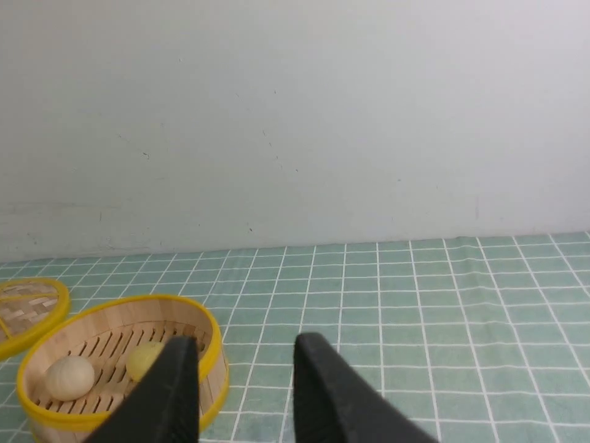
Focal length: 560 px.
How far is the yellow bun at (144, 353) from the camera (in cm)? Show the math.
Actual size ≈ 4.8 cm
Edges: (129, 374), (154, 342)
Size in the image = √((154 − 129)² + (374 − 342)²) = 41 px
Distance from the camera = focal length × actual size ÷ size in the image = 560 × 4.8 ÷ 41 = 65.6 cm
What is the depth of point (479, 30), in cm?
72.6
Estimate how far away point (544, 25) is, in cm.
70.7
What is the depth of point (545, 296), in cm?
68.1
